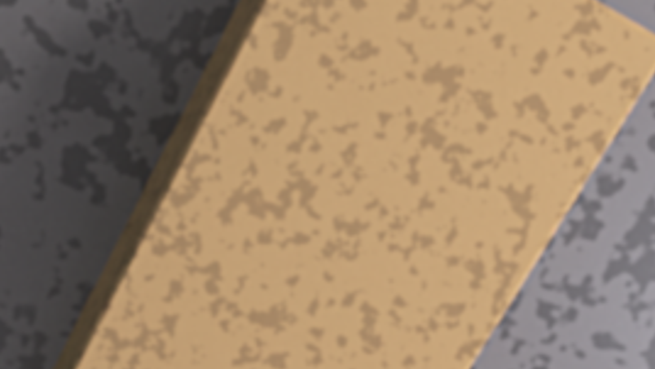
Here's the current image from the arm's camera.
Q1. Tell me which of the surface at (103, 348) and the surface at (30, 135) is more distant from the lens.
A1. the surface at (30, 135)

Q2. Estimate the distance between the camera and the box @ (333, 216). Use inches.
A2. 6.2 in

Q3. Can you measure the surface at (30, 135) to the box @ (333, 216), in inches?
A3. 2.8 in

